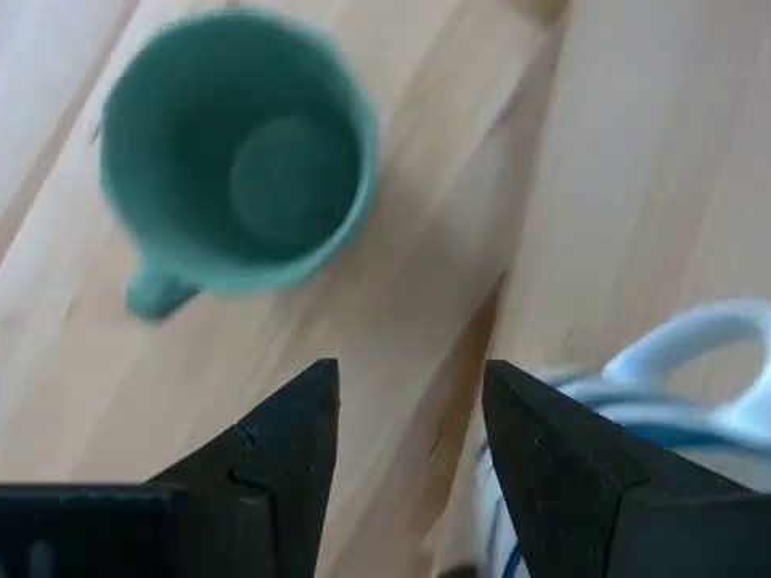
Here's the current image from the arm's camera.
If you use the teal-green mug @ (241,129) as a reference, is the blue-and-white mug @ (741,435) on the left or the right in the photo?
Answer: right
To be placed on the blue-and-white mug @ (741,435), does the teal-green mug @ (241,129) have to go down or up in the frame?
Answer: down
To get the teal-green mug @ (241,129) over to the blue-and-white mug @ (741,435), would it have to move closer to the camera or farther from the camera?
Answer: closer
